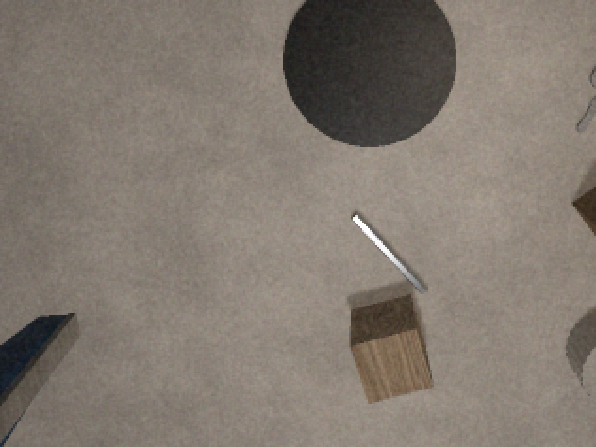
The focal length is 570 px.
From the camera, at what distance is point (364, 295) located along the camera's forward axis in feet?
1.27

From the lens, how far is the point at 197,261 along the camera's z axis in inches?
15.32

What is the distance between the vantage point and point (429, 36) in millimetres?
315

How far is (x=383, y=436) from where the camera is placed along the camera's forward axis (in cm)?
42.6

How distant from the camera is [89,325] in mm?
414

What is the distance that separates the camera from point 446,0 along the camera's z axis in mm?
310

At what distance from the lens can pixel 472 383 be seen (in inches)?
15.90

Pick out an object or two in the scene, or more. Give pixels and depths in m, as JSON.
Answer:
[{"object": "coaster", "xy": [370, 59], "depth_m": 0.324}, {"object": "block", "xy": [389, 349], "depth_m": 0.352}]

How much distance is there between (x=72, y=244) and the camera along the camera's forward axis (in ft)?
1.29
